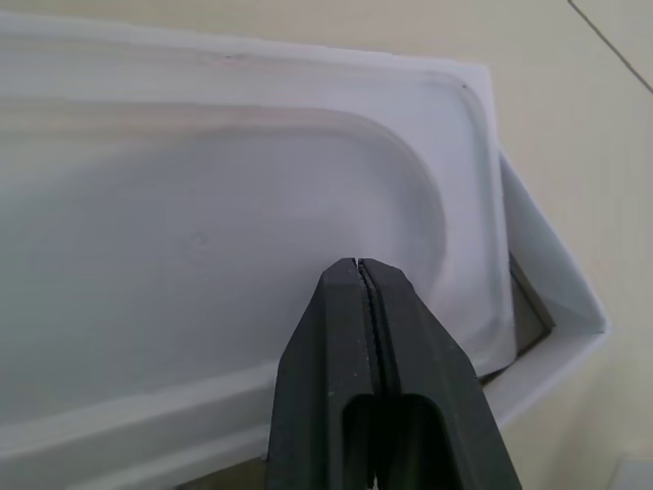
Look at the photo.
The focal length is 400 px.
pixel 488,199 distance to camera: 115 millimeters
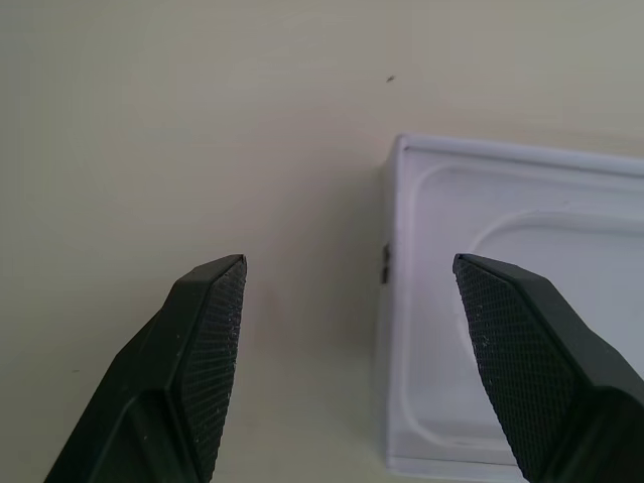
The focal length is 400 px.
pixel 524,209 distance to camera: 126 millimeters
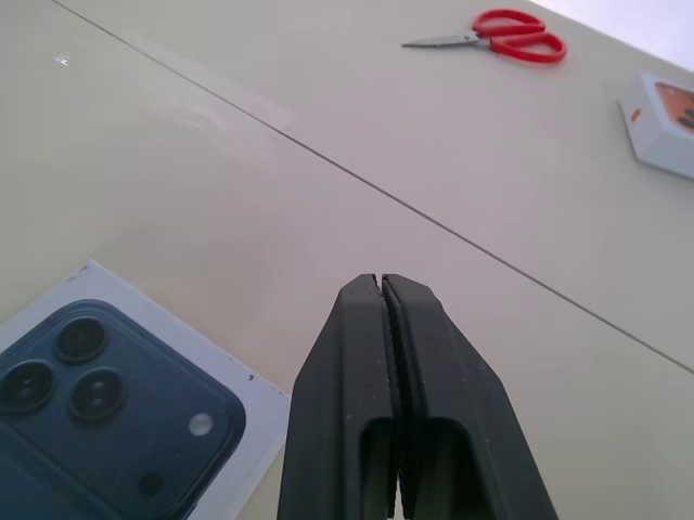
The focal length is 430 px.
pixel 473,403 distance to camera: 61 millimeters
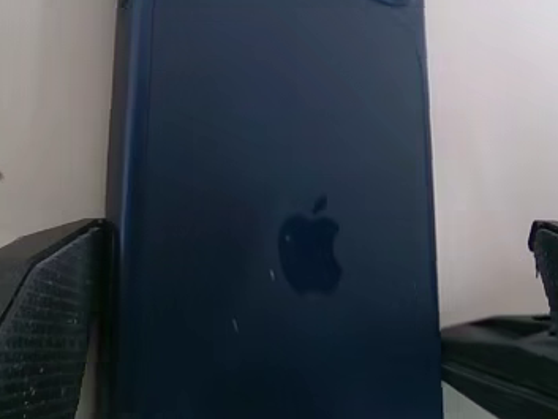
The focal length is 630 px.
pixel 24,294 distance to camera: 69 millimeters
